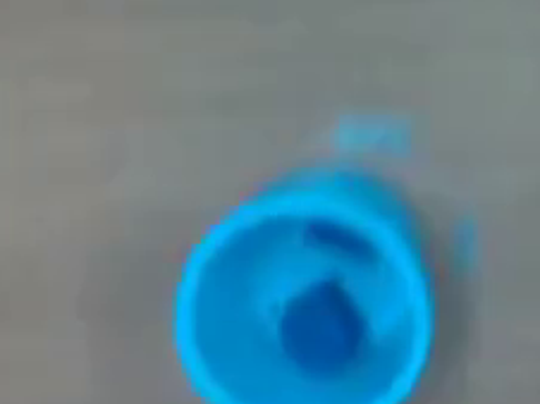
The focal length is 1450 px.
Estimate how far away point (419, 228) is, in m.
0.63
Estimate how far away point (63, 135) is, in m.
0.63
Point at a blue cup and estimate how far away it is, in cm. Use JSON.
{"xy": [307, 311], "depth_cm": 61.2}
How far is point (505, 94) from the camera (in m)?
0.61
